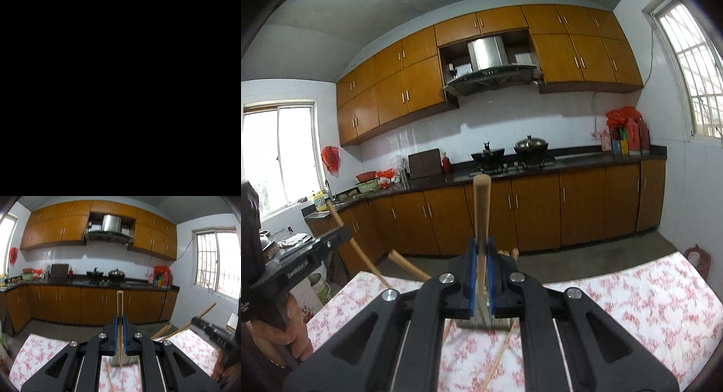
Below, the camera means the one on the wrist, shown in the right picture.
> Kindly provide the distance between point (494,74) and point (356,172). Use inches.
87.1 in
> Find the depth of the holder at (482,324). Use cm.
33.9 cm
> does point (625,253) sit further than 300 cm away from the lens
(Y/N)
N
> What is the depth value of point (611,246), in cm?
135.7 cm
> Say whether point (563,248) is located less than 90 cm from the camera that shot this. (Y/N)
N
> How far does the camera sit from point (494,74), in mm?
1309 mm
